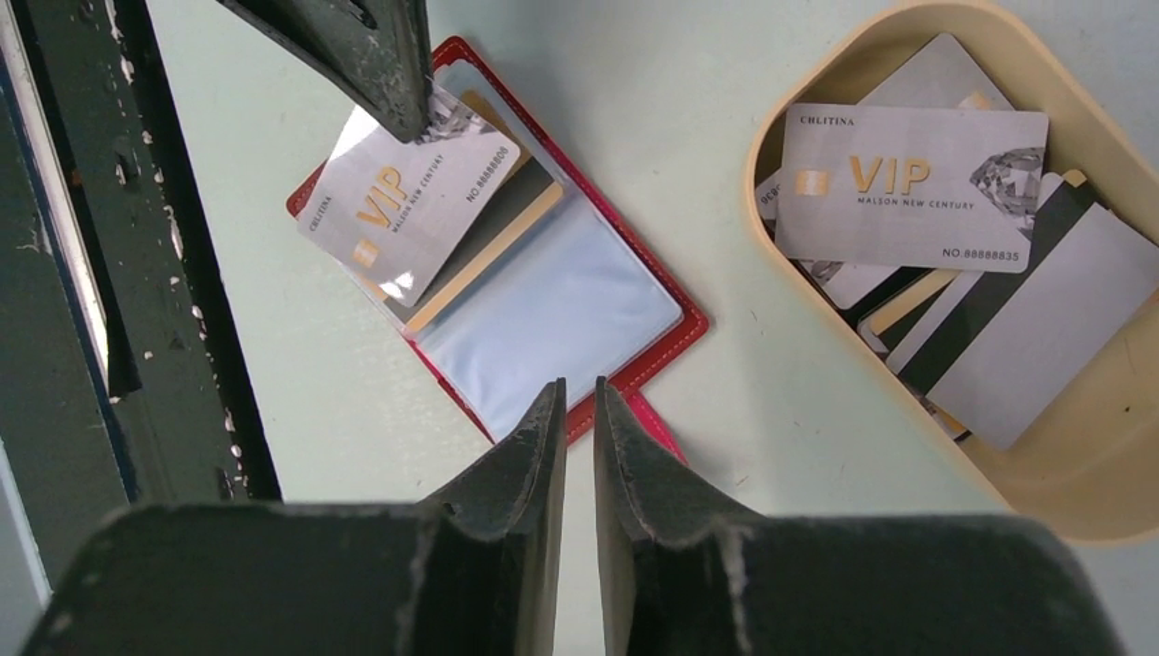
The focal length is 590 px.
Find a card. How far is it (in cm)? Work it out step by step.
Position in the image: (910, 194)
Opposite edges: (791, 179), (1037, 193)
Size in the image = √((1037 - 791)² + (193 - 179)²) = 246 px
True size ≈ 8.2 cm
Depth = focal length · true size / size in the image = 590 · 8.2 / 246 = 19.7 cm
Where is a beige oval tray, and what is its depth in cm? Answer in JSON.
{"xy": [1076, 474], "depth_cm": 22.2}
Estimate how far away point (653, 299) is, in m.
0.232
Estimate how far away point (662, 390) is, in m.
0.248
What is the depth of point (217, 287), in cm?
27.0
